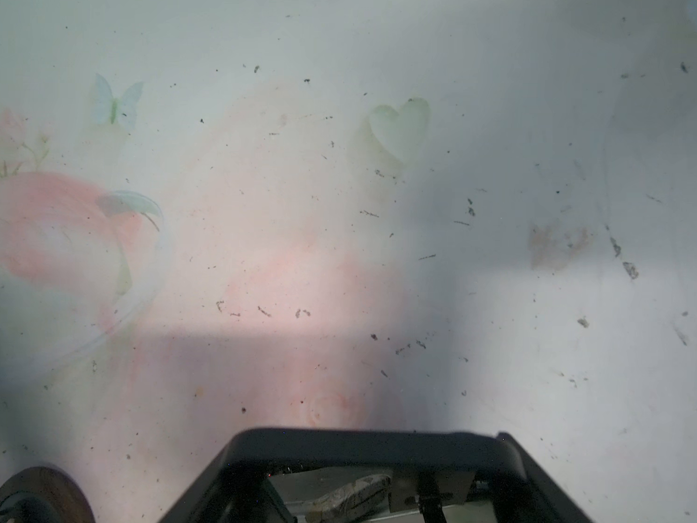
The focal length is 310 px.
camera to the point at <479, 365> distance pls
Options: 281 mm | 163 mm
163 mm

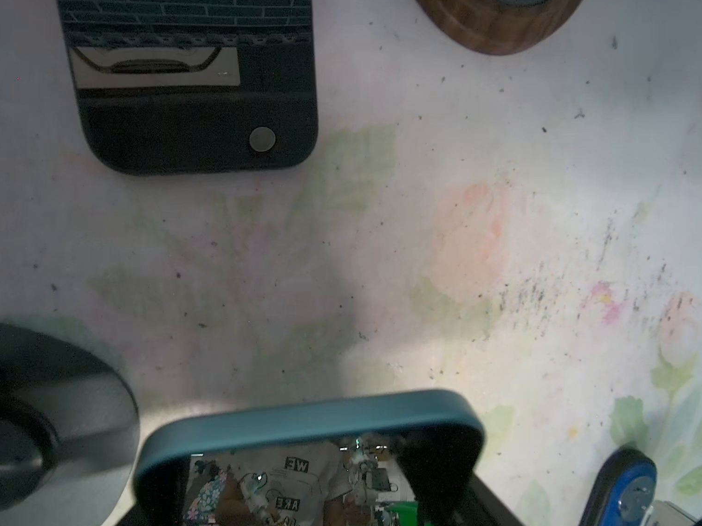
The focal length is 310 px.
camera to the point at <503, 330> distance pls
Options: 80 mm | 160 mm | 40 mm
160 mm

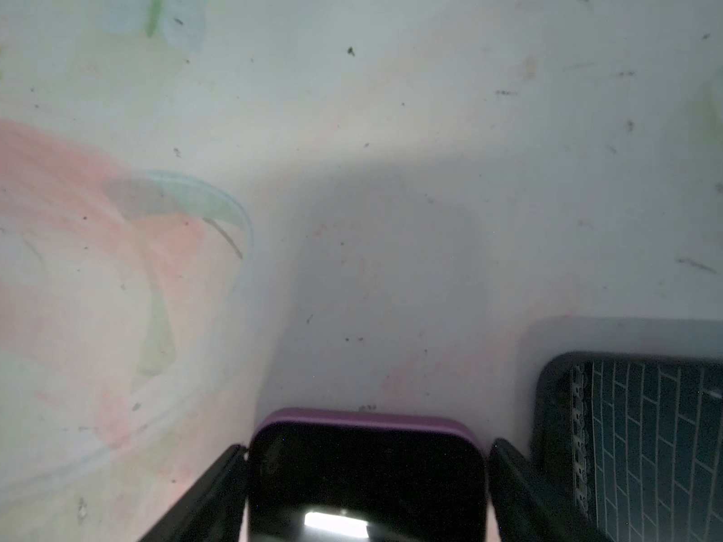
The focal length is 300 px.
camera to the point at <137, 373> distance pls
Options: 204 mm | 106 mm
106 mm

